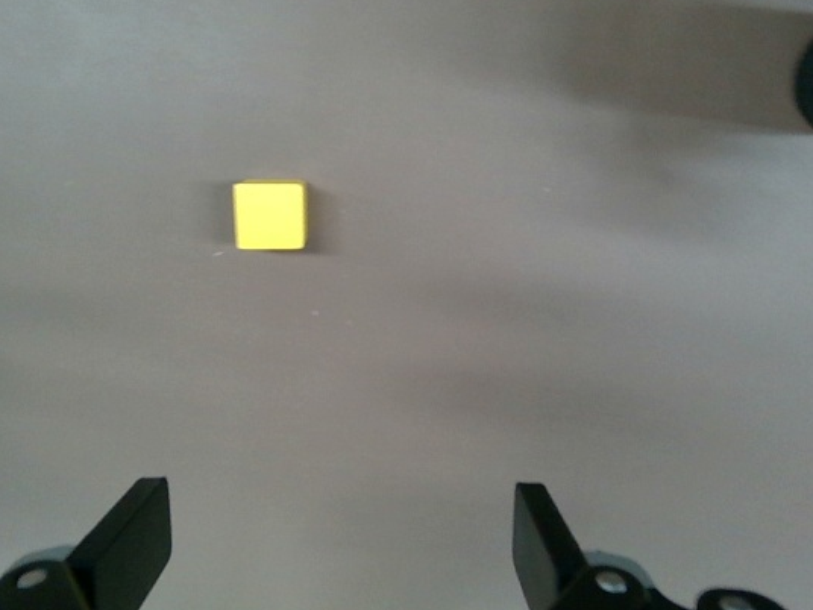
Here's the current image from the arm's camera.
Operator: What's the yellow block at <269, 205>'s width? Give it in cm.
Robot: About 5.3cm.
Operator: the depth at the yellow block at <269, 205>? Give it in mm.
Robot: About 437mm.
